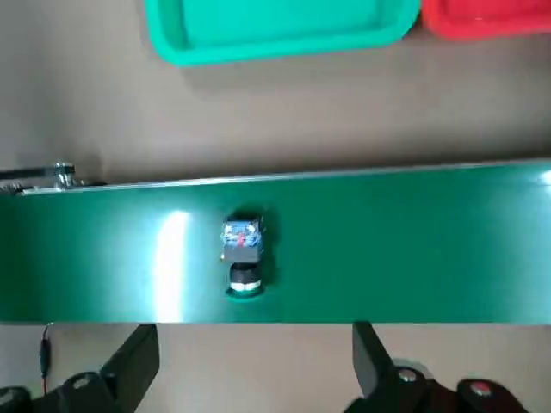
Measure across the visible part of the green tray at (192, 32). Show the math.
Physical span ≈ 25.2 cm
Edges: (150, 32), (405, 32)
Span in the image = 405 - 150 = 255 px
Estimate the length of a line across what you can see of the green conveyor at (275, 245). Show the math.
Physical span ≈ 14.9 cm
Edges: (275, 176), (275, 321)
Span in the image = 321 - 176 = 145 px
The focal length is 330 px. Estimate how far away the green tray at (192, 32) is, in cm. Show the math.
Depth = focal length * physical span / span in the image = 330 * 25.2 / 255 = 32.6 cm
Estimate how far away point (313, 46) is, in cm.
31.8
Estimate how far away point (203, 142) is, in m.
0.39
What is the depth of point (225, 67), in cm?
36.4
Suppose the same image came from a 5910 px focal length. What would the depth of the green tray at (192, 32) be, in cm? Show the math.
Depth = focal length * physical span / span in the image = 5910 * 25.2 / 255 = 584.0 cm
